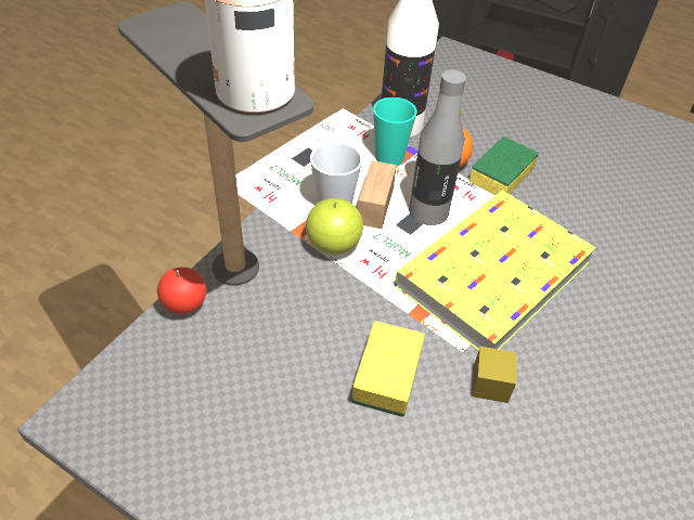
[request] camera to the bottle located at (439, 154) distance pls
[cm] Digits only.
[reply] 87.1
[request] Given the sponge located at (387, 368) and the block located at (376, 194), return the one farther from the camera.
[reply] block
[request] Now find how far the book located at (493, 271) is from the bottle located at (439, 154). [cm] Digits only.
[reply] 17.0
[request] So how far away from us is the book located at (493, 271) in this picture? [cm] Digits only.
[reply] 87.1
